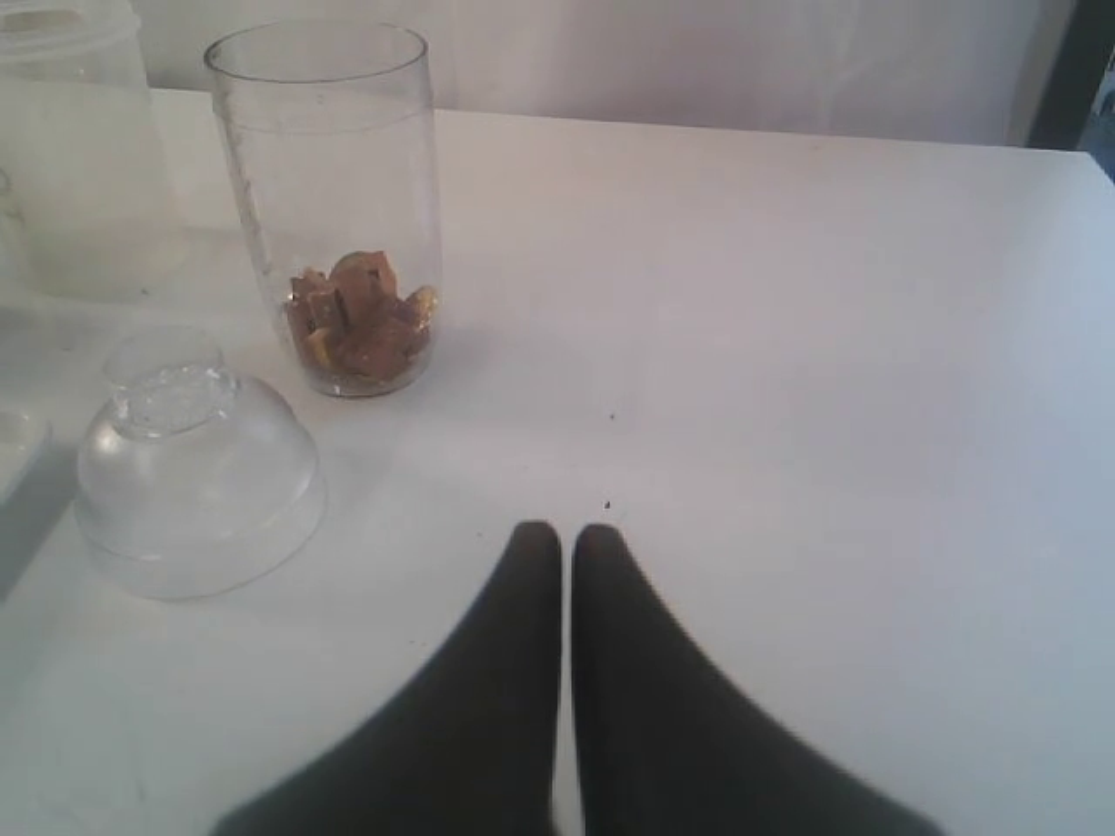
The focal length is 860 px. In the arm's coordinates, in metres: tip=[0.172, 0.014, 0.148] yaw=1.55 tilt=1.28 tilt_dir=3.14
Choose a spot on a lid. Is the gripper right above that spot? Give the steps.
Lid: pixel (40, 30)
Going straight down, the gripper lands: below the picture
Offset right in the picture ≈ -0.248 m
Offset up in the picture ≈ 0.360 m
Picture right, in the arm's axes = (cos(yaw), sin(yaw)) = (cos(1.55), sin(1.55)) = (0.021, 1.000)
Picture up, in the arm's axes = (-sin(yaw), cos(yaw)) = (-1.000, 0.021)
Move = offset right × picture right + offset up × picture up = -0.248 × (0.021, 1.000) + 0.360 × (-1.000, 0.021) = (-0.365, -0.240) m
Goal = tip + move = (0.172, 0.014) + (-0.365, -0.240) = (-0.193, -0.226) m
Distance to move = √((-0.365)² + (-0.240)²) = 0.437 m
Lined up (within 0.02 m)? 0.437 ≥ 0.02, so no
